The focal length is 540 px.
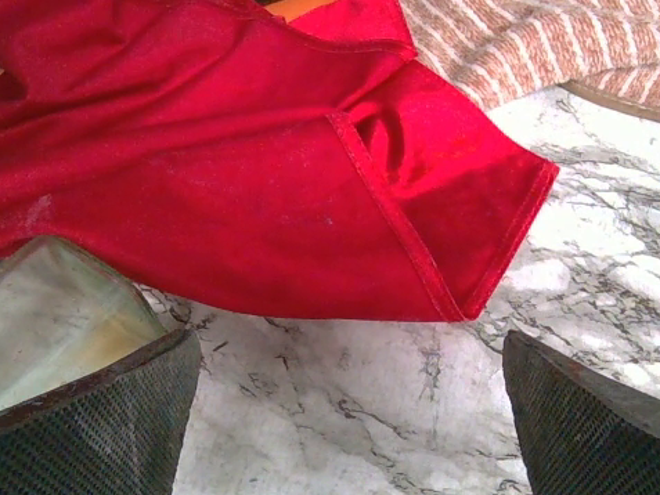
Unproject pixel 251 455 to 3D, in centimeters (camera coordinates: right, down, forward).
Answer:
(-3.0, 8.0, 20.5)

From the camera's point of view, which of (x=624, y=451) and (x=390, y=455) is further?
(x=390, y=455)

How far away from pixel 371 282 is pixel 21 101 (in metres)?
0.203

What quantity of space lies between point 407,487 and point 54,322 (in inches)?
6.16

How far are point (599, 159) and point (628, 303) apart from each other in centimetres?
9.4

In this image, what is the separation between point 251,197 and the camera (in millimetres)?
221

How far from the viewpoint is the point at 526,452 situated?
125 mm

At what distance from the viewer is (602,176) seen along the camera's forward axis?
291 millimetres

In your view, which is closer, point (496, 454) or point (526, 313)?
point (496, 454)

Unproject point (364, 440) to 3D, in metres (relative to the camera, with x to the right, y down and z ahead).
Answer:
(0.014, 0.075, 0.207)

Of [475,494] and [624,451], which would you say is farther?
[475,494]

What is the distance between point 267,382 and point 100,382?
12.4 cm

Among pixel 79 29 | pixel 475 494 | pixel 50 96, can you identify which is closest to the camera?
pixel 475 494

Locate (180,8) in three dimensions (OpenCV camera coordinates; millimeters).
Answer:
(-90, -144, 338)

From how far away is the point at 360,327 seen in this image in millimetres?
237

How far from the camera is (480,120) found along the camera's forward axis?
0.966ft

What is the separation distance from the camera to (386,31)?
317 millimetres

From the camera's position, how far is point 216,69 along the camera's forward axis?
314 mm

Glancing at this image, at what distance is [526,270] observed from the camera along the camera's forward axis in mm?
254

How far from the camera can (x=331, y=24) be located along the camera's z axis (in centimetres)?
33.0

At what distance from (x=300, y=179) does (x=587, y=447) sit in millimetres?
155

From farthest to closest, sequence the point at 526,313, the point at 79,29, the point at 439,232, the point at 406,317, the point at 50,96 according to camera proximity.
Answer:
the point at 79,29, the point at 50,96, the point at 439,232, the point at 526,313, the point at 406,317

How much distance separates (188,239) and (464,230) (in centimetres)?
13.1
